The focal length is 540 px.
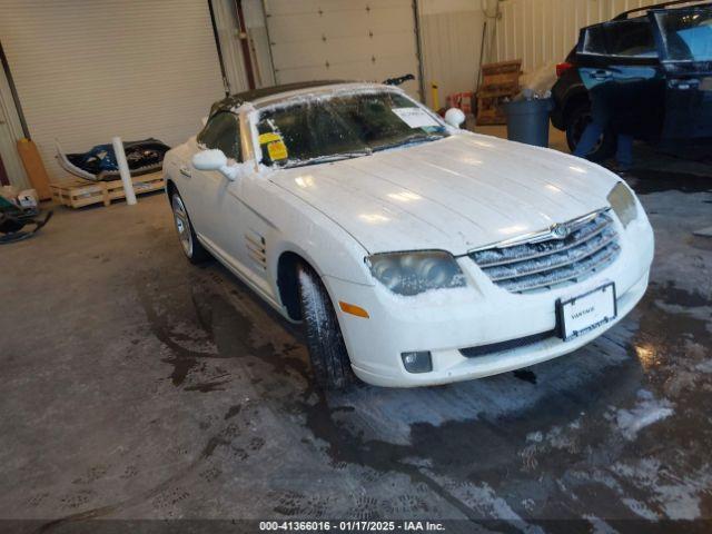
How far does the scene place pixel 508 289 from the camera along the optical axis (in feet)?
6.26

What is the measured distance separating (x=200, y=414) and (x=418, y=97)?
34.5 ft

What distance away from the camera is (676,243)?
11.9 ft

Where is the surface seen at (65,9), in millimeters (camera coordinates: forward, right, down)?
(8633, -4652, -4118)

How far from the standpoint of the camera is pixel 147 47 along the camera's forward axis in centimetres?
929

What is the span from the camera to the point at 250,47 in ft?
33.0

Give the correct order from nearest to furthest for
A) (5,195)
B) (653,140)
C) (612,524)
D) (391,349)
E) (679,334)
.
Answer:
1. (612,524)
2. (391,349)
3. (679,334)
4. (653,140)
5. (5,195)

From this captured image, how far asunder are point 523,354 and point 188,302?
99.8 inches

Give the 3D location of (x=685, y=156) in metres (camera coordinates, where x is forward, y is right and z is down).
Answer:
(5.90, 3.61, -1.21)

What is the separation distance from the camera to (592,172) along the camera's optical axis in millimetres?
2518

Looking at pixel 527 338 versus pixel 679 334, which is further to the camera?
pixel 679 334

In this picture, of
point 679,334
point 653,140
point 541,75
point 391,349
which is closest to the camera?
point 391,349

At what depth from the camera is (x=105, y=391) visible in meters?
2.73

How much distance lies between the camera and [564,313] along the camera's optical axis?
192 cm

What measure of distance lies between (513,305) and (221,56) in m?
9.45

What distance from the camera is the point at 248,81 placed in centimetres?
1018

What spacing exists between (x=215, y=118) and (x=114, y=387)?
198 centimetres

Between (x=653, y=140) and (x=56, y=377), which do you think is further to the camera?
(x=653, y=140)

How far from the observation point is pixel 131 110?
366 inches

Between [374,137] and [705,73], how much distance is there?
3145 mm

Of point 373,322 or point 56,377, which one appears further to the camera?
point 56,377

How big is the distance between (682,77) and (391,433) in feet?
13.8

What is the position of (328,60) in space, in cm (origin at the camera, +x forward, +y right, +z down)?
(1069, -54, -409)
